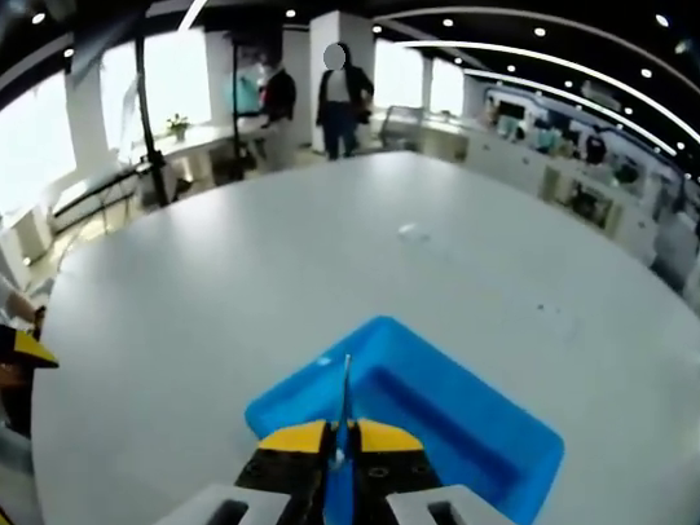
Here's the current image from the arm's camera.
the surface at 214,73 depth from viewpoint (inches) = 100.6
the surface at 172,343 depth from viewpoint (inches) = 9.1
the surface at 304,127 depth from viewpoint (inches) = 140.3
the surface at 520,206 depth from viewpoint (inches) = 24.1
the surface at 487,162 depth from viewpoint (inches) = 80.2
